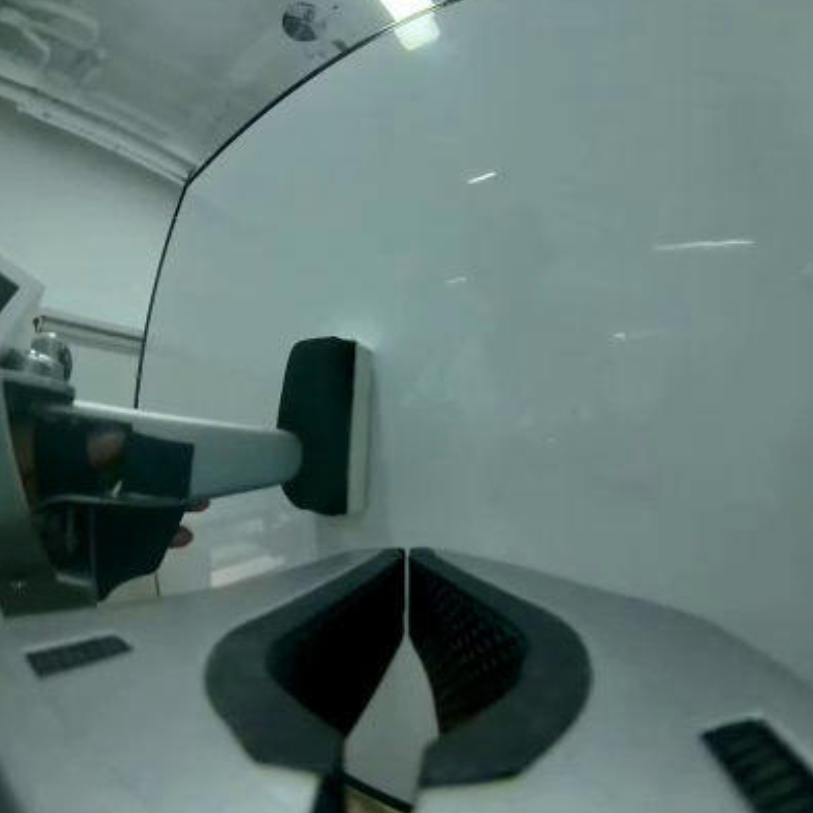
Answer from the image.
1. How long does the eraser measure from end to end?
roughly 0.105 metres
